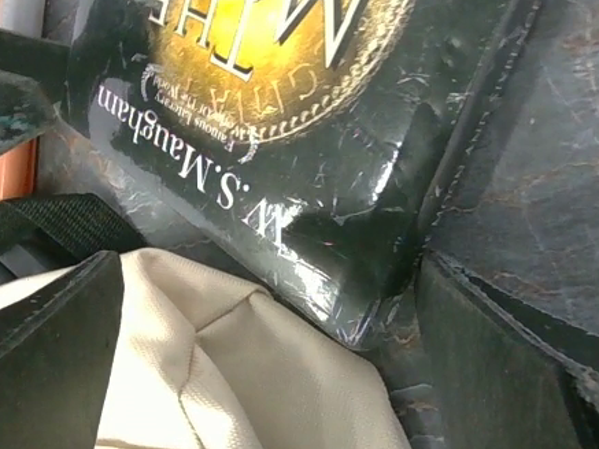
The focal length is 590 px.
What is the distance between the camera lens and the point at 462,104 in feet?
0.427

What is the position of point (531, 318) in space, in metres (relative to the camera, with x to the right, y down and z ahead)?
(0.038, 0.015, 0.101)

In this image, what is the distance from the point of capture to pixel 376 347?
16.8 cm

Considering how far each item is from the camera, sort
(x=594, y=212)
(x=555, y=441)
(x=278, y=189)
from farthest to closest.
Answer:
(x=278, y=189) → (x=594, y=212) → (x=555, y=441)

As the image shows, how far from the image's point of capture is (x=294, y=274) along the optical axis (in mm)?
164

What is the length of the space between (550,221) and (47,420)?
111mm

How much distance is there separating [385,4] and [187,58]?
67mm

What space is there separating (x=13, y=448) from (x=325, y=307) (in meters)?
0.089

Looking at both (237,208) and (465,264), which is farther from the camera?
(237,208)

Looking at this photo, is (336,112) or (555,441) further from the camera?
(336,112)

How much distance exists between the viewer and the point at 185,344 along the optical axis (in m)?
0.163

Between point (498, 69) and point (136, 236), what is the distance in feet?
0.498

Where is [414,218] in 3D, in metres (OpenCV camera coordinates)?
(0.027, -0.002, 0.143)

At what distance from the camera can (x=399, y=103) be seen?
0.450 feet

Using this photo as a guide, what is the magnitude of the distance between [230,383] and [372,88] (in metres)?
0.087

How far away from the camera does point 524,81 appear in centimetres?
13.5

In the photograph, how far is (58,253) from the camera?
10.04 inches

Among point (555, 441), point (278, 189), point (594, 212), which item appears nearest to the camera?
point (555, 441)

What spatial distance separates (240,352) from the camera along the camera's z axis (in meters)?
0.169

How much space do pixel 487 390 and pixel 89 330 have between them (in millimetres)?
77

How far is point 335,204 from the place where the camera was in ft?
0.497

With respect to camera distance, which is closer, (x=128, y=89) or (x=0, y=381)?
(x=0, y=381)

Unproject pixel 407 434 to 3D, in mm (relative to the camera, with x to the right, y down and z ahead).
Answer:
(29, 57, 166)
